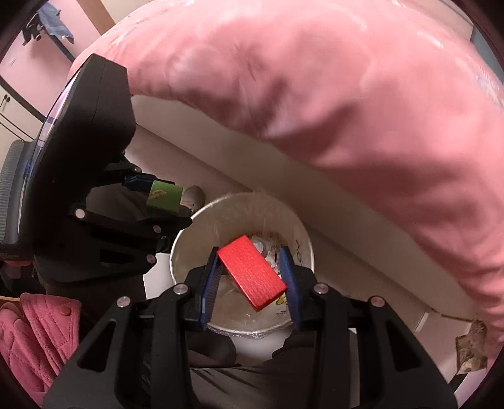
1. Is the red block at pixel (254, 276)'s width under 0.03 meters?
Yes
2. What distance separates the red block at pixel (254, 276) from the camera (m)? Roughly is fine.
Approximately 0.10 meters
